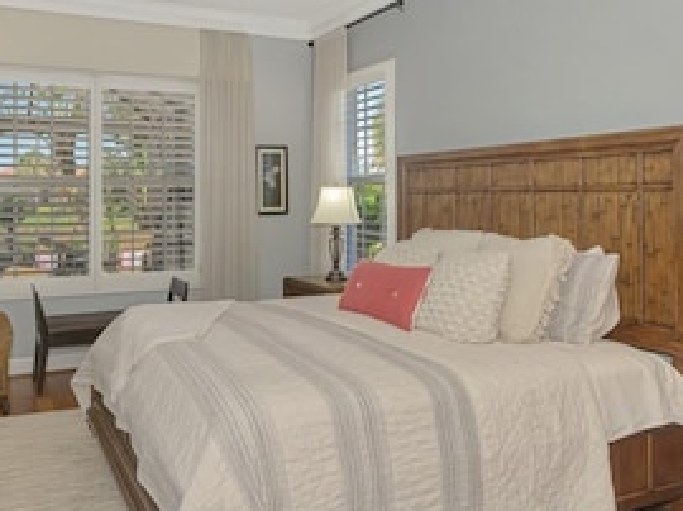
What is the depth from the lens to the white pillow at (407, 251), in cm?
375.3
